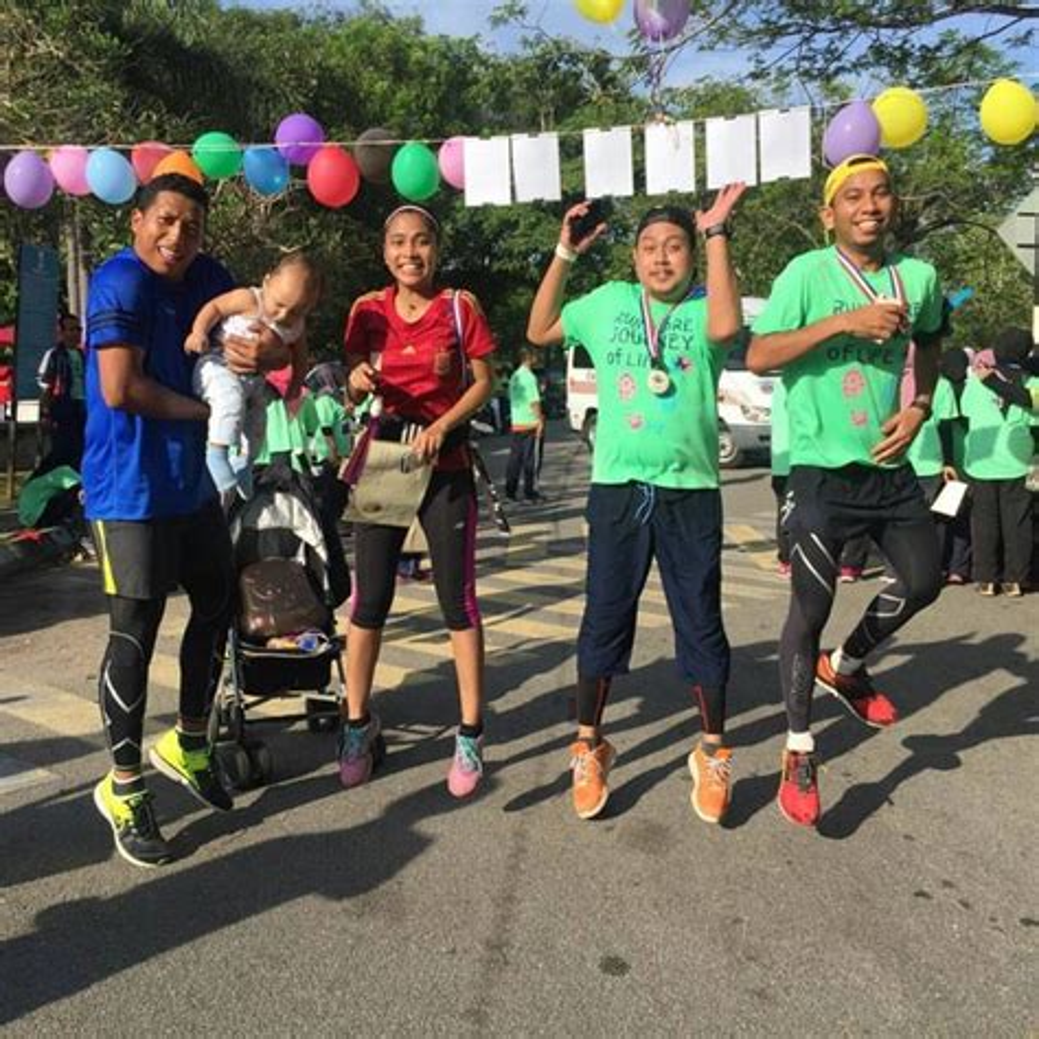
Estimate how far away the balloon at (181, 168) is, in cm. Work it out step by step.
Edges: (152, 171), (203, 177)
Physical size ≈ 36.7 cm
Size in pixels = √((203 - 152)² + (177 - 171)²) = 51 px
Focal length ≈ 1080 px
Distance from the camera = focal length × physical size / size in pixels = 1080 × 36.7 / 51 = 777.2 cm
